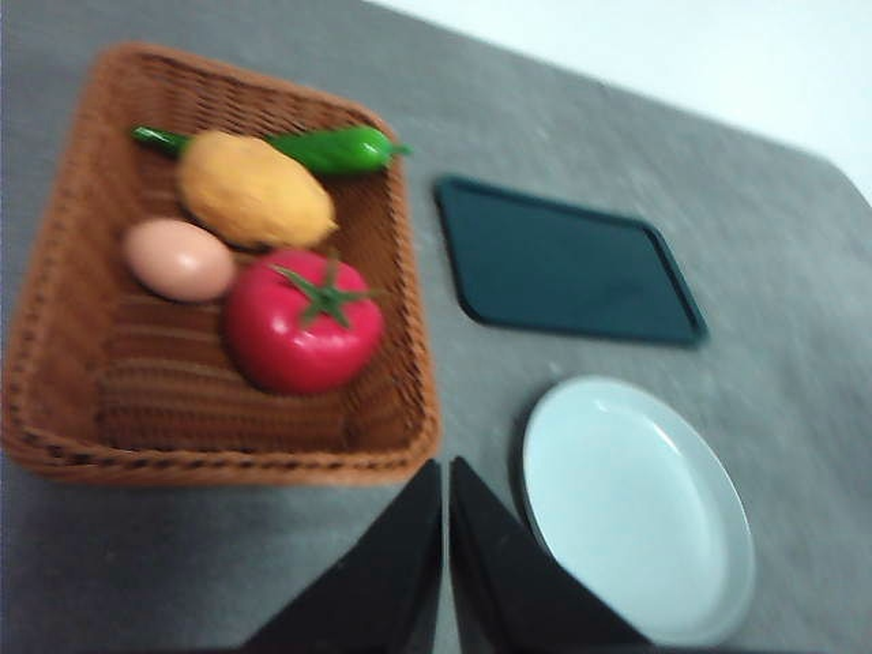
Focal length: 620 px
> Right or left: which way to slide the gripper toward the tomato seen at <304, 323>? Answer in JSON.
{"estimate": "left"}
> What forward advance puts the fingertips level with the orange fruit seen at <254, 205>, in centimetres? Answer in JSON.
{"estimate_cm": 26.1}
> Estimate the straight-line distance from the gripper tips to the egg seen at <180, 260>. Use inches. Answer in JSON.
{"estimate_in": 10.5}
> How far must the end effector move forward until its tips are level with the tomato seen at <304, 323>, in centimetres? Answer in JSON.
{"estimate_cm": 18.7}
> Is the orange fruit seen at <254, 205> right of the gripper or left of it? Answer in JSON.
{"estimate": "left"}
